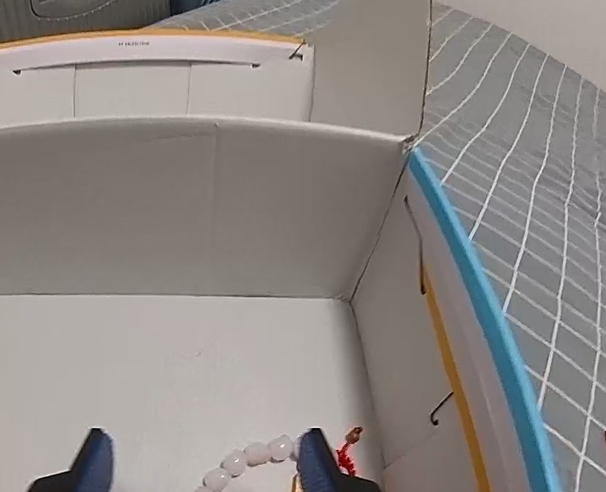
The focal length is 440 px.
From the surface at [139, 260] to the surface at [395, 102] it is 17 cm.
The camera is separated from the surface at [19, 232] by 20 cm.
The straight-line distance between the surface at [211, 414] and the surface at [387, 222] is 14 cm.
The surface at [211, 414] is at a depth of 21 cm.
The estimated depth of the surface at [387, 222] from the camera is 23 cm.
